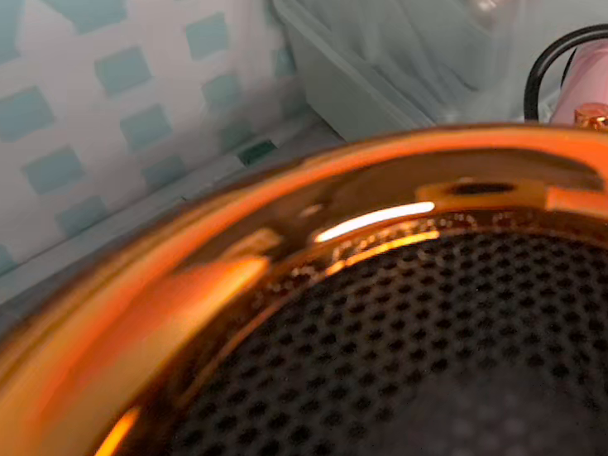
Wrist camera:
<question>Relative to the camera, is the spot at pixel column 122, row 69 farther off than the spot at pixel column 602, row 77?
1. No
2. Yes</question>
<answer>2</answer>
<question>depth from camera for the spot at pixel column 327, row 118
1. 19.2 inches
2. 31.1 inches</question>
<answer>1</answer>
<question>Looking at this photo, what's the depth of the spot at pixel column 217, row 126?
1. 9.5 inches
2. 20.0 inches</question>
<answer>2</answer>
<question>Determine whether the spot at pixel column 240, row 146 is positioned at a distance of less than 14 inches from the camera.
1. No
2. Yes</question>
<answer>1</answer>
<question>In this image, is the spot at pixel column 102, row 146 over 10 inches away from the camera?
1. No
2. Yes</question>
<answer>2</answer>
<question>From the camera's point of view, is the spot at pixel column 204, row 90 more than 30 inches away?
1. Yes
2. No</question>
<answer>2</answer>
